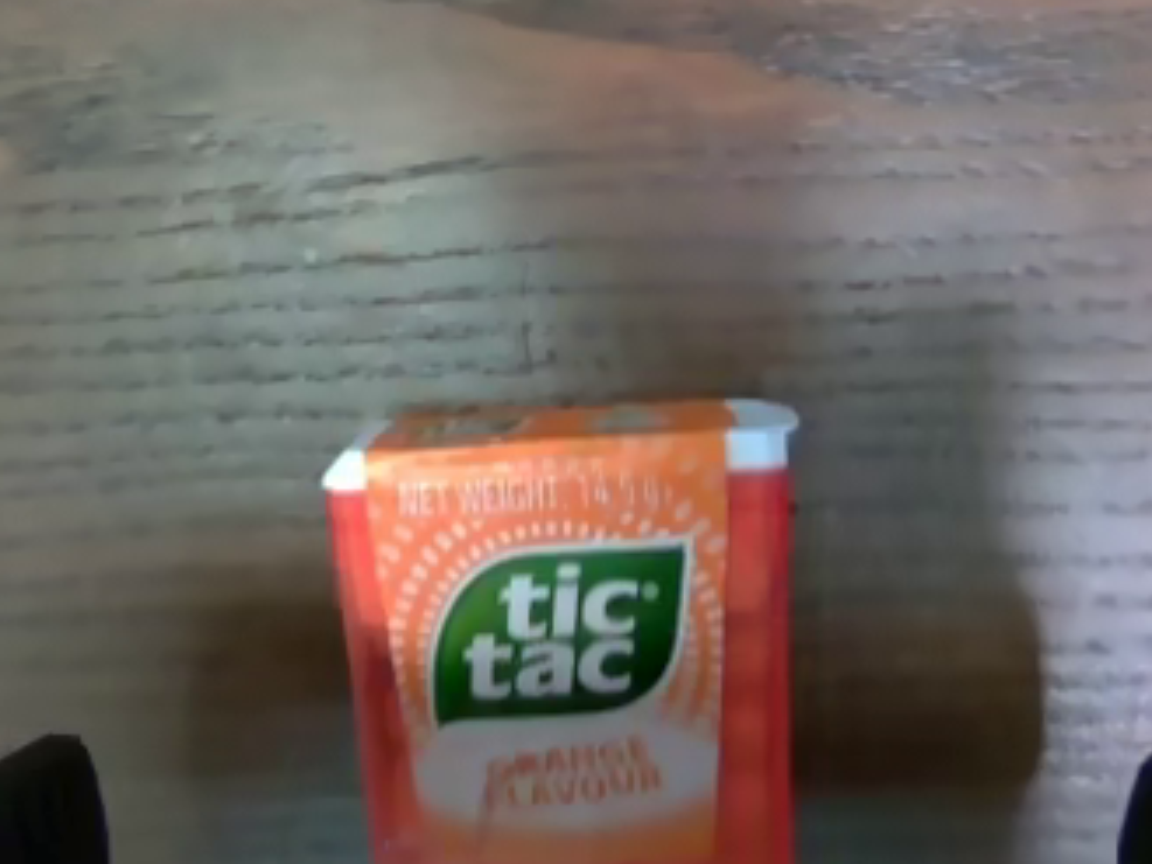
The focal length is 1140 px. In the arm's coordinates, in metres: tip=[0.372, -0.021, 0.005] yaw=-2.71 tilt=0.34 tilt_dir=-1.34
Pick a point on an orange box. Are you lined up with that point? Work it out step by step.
Orange box: at (561, 536)
Where the gripper would land: (591, 821)
Offset right in the picture ≈ -0.003 m
Offset up in the picture ≈ 0.025 m
Picture right, in the arm's axes = (cos(yaw), sin(yaw)) = (cos(-2.71), sin(-2.71)) = (-0.908, -0.418)
Picture up, in the arm's axes = (-sin(yaw), cos(yaw)) = (0.418, -0.908)
Move = offset right × picture right + offset up × picture up = -0.003 × (-0.908, -0.418) + 0.025 × (0.418, -0.908) = (0.013, -0.021) m
New position = tip + move = (0.372, -0.021) + (0.013, -0.021) = (0.385, -0.042) m
Length of the move = √(0.013² + (-0.021)²) = 0.025 m
Lined up (within 0.02 m)? 0.025 ≥ 0.02, so no
